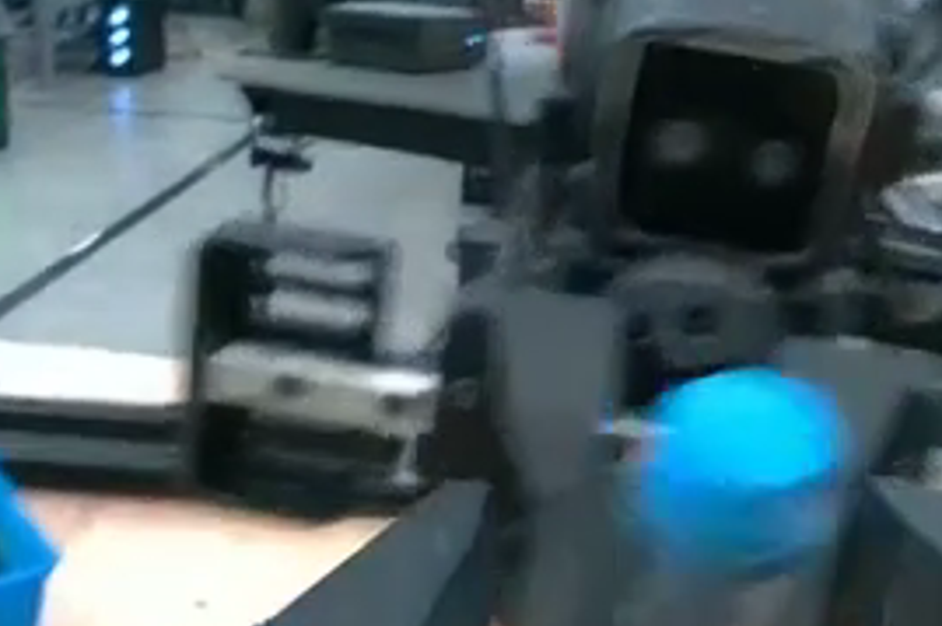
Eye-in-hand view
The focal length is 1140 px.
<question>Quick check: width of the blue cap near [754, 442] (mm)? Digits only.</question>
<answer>18</answer>
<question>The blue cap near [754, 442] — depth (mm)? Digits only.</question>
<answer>106</answer>
